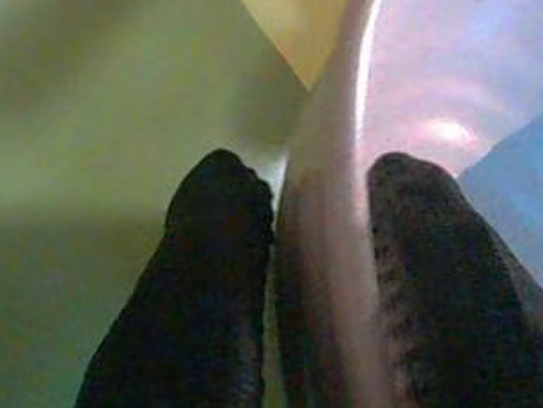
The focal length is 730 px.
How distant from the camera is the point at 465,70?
15.0 centimetres

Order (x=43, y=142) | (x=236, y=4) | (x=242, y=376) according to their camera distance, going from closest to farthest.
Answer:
(x=242, y=376) → (x=43, y=142) → (x=236, y=4)

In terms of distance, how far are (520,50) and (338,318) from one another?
103 mm

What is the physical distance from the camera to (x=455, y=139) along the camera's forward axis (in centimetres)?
15.9

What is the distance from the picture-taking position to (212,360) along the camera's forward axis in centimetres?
6.2

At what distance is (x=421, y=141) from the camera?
15.3 cm

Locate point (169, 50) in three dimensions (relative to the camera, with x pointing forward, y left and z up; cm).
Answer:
(15.4, 2.2, 3.3)

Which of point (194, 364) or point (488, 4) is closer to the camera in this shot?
point (194, 364)

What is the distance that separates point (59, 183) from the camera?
0.414 feet

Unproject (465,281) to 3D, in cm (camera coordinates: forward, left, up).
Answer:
(6.7, -1.8, -0.7)

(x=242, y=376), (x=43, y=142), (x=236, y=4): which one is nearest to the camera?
(x=242, y=376)

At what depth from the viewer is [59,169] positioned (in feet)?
0.416

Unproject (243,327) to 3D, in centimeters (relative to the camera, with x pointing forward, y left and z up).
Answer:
(6.6, 0.3, -1.1)

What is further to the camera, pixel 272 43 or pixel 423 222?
pixel 272 43

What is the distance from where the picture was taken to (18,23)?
0.427 feet

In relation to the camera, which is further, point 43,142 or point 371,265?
point 43,142

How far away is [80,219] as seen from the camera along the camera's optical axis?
0.416ft

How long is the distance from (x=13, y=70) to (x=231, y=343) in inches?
3.29

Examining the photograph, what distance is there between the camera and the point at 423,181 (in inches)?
3.11

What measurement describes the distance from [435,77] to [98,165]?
7.0cm

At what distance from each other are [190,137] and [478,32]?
6.2 cm

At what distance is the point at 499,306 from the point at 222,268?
0.083ft
